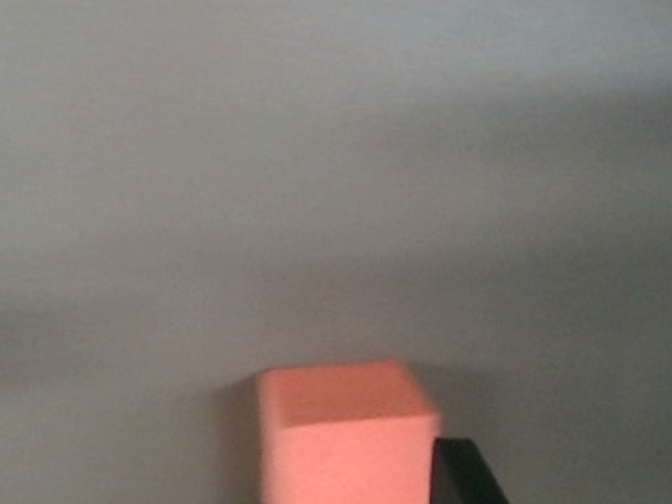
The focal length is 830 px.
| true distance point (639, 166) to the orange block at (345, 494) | 190 mm. |
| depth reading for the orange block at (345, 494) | 325 mm. |
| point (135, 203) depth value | 339 mm. |
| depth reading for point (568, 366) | 391 mm. |
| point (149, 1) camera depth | 321 mm. |
